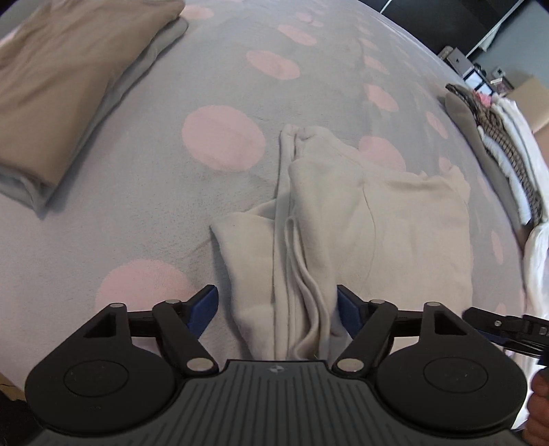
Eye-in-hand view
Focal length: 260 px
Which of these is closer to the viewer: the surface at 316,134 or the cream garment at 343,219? The cream garment at 343,219.
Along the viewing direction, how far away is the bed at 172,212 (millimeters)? 164 millimeters.
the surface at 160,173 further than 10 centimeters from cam Yep.
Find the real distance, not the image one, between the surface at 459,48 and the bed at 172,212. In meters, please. 2.869 meters.
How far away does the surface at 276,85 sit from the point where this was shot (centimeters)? 25.8 centimeters.
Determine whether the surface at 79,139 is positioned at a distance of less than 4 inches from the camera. Nope.
